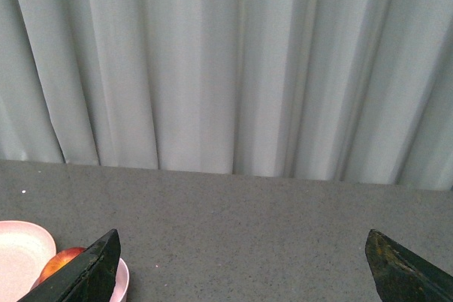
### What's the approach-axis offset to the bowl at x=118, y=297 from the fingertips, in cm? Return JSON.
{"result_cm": 17.0}

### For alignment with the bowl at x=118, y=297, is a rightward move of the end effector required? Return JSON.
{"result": false}

